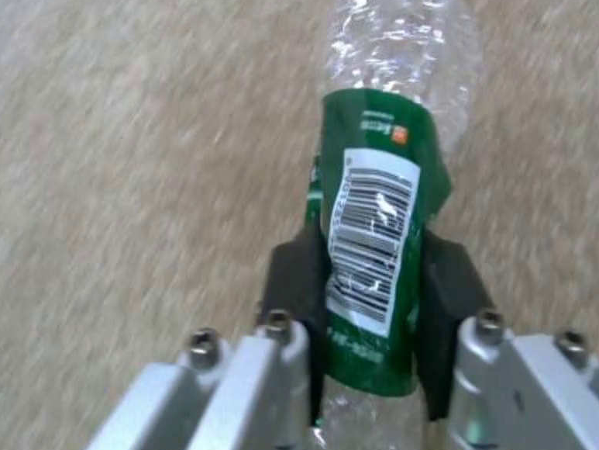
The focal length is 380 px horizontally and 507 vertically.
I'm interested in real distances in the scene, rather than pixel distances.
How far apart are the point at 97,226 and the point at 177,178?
0.221ft

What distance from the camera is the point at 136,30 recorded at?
297 millimetres

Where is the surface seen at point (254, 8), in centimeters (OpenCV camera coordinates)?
(-2.7, -10.0, 23.6)

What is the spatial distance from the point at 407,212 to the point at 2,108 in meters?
0.420

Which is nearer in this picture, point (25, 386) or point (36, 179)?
point (25, 386)

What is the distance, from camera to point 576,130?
5.04 inches

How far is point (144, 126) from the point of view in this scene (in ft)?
0.843

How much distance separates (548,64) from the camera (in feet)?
0.457

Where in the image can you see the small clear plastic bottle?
[380,221]

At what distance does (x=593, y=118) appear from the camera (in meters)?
0.126

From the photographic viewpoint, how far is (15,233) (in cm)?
29.8

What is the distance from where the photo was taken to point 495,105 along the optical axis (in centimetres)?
14.5

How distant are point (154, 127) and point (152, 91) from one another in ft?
0.081

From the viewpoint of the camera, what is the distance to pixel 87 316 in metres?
0.231

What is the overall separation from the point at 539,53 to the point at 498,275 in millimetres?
70

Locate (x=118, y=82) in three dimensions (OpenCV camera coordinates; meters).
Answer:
(-0.133, -0.078, 0.288)

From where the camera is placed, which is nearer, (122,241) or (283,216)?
(283,216)

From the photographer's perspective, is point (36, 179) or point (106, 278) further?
point (36, 179)
